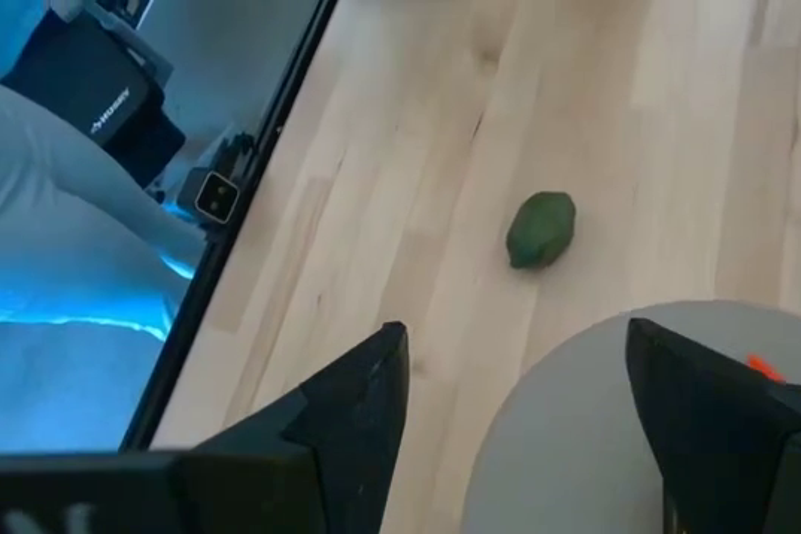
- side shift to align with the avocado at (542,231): Right: 47 millimeters.
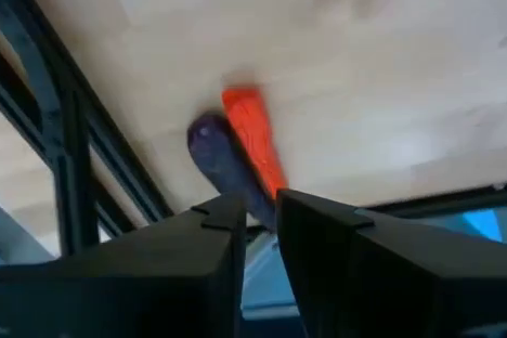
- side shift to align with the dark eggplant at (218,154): Left: 14 millimeters.
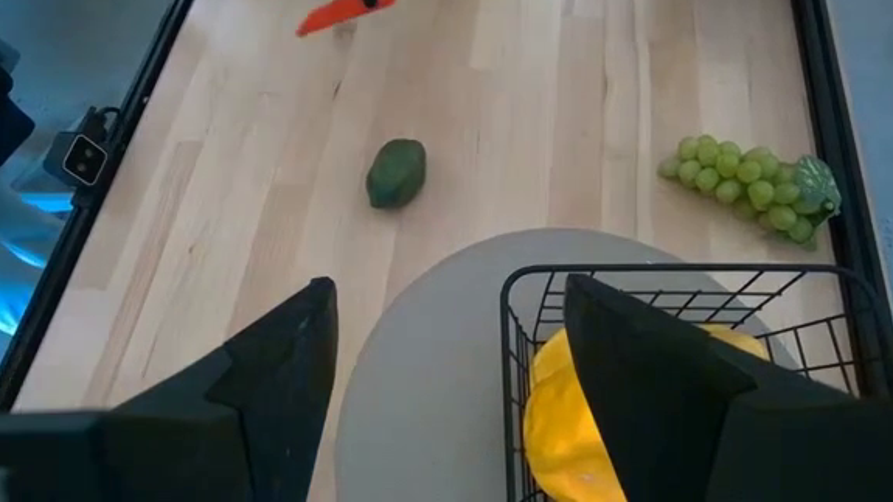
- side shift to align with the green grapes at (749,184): Right: 286 millimeters.
